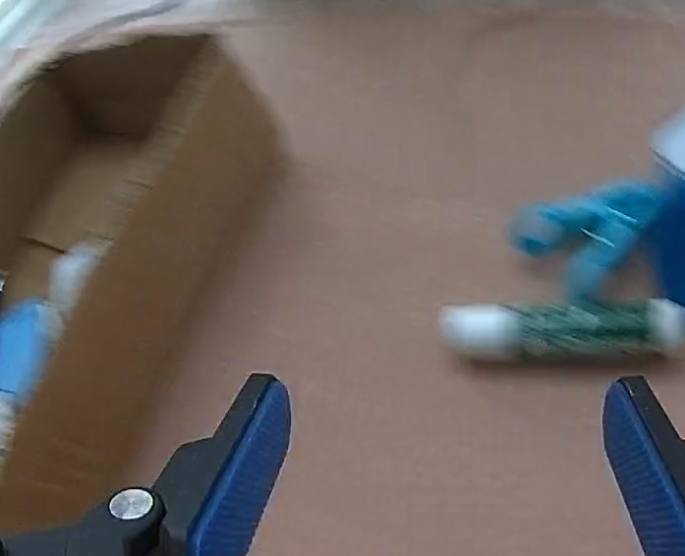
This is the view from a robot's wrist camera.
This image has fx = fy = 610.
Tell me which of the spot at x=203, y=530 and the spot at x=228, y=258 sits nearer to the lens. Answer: the spot at x=203, y=530
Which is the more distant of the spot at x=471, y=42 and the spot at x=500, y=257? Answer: the spot at x=471, y=42
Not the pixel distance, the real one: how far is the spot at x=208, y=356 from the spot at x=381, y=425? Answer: 8.0 cm
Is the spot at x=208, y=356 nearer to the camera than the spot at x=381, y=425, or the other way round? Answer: the spot at x=381, y=425
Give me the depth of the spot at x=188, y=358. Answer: 24.1 cm
